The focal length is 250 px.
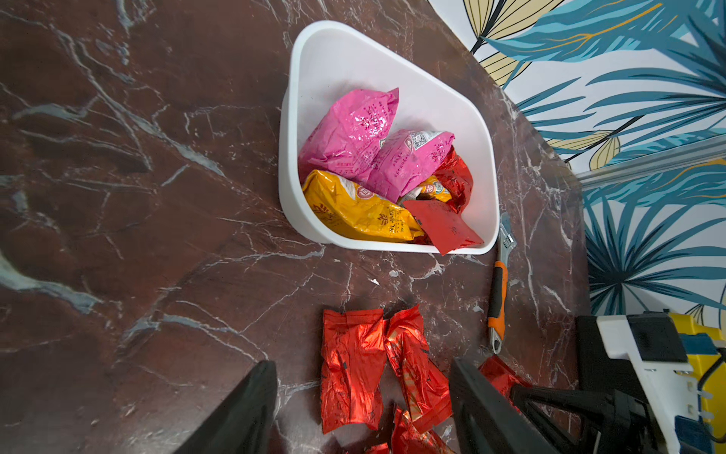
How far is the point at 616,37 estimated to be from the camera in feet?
1.385

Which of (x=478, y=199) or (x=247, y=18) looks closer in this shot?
(x=247, y=18)

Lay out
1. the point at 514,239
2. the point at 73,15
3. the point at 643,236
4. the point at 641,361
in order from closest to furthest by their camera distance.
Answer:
the point at 73,15 < the point at 641,361 < the point at 514,239 < the point at 643,236

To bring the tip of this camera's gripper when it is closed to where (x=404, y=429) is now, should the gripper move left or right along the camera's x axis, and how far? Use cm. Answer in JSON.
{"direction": "right", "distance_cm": 3.9}

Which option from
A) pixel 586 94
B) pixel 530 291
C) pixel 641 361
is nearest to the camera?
pixel 641 361

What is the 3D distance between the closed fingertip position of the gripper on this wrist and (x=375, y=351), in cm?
13.5

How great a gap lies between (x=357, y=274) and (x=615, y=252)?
2.486ft

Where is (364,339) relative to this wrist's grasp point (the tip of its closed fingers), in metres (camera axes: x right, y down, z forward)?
(0.002, 0.040, 0.121)

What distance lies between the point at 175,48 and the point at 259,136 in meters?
0.078

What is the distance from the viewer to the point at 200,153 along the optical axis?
7.36 inches

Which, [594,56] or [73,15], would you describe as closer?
[73,15]

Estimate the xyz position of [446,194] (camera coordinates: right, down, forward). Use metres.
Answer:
(0.091, -0.032, 0.273)

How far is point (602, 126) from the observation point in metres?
0.580

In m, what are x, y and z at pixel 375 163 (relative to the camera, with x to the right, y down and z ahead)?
(0.012, -0.055, 0.240)

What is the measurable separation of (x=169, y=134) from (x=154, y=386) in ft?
0.504

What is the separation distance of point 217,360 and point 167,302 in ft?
0.163

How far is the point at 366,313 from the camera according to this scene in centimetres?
22.8

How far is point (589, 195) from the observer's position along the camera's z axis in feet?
2.385

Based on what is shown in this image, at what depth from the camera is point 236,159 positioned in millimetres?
201

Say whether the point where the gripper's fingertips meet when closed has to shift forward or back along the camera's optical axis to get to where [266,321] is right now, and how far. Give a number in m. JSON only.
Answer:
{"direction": "forward", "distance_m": 0.101}

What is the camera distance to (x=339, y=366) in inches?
7.86

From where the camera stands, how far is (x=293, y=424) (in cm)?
19.7

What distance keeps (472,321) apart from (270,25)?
1.275 ft

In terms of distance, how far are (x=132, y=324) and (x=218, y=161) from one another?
0.113 meters

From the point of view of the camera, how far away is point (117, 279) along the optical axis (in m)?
0.153

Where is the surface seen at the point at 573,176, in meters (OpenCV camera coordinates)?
(0.559, -0.122, 0.670)
